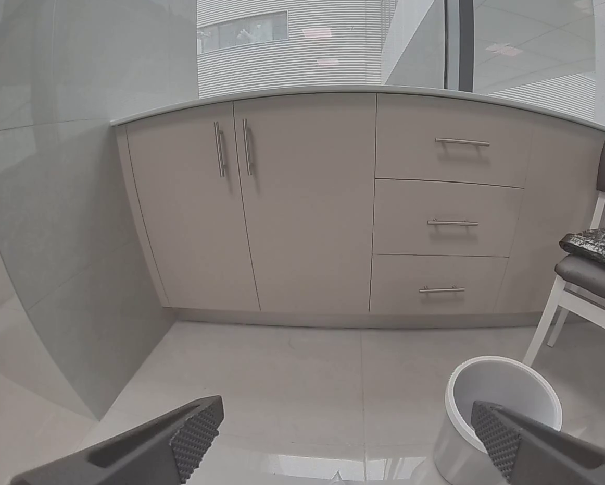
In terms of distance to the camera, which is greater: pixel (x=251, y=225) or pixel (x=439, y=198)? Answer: Pixel (x=251, y=225).
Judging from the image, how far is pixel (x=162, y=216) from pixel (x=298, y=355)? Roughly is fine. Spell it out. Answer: Sixty-four centimetres.
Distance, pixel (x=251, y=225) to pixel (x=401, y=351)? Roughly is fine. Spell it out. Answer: Sixty-four centimetres.
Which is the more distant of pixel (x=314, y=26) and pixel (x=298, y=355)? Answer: Pixel (x=314, y=26).
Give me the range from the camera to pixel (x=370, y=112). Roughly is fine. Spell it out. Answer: Sixty-four centimetres.
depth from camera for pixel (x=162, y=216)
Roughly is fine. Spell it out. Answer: Eighty-five centimetres.
